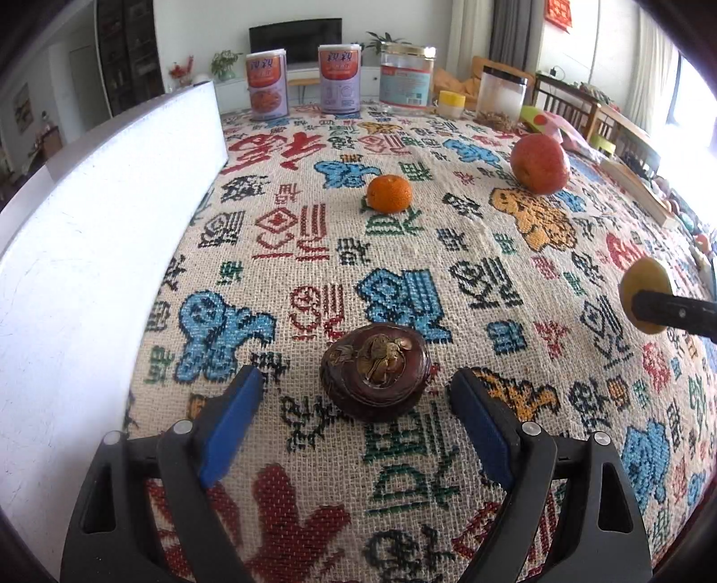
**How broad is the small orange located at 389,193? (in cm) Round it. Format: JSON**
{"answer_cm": 3}

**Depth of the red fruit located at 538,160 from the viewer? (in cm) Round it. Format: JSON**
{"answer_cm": 20}

